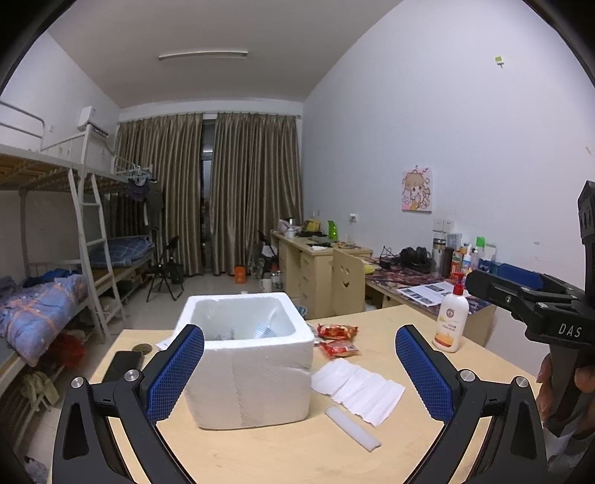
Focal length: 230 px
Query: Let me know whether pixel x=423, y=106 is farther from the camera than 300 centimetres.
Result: Nope
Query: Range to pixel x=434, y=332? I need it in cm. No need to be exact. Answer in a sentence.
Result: Pixel x=434, y=332 lies at roughly 55 centimetres from the camera.
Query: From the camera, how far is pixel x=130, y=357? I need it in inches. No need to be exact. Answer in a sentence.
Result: The camera sees pixel x=130, y=357 at a depth of 14 inches.
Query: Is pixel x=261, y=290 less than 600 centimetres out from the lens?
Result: Yep
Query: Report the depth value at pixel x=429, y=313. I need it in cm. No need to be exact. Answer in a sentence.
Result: The depth of pixel x=429, y=313 is 68 centimetres.
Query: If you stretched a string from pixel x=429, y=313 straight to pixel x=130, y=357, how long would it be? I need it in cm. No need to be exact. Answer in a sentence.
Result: distance from pixel x=429, y=313 to pixel x=130, y=357 is roughly 88 centimetres
